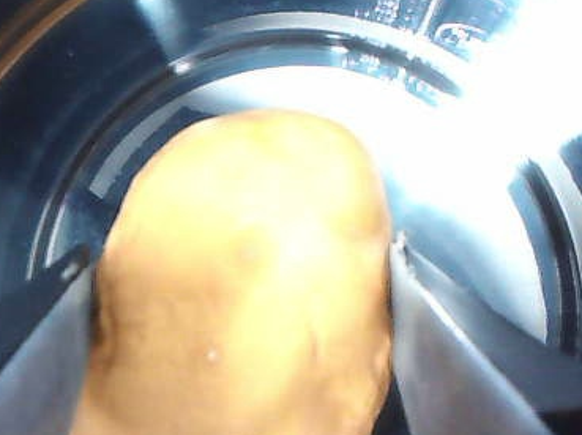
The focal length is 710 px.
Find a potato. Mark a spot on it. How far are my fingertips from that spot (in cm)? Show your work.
Where the fingertips would meet: pixel (240, 264), depth ≈ 13.4 cm
Potato: pixel (245, 317), depth ≈ 11.4 cm
Ahead = object depth − fingertip depth = 11.4 − 13.4 = -2.0 cm
Right of the fingertips ≈ 0.1 cm
Down from the fingertips ≈ 0.5 cm
Straight-line distance = √(ahead² + right² + down²) = √((-2.0)² + 0.1² + 0.5²) = 2.1 cm
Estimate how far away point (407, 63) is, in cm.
20.4
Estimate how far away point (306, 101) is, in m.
0.213
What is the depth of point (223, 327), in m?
0.114
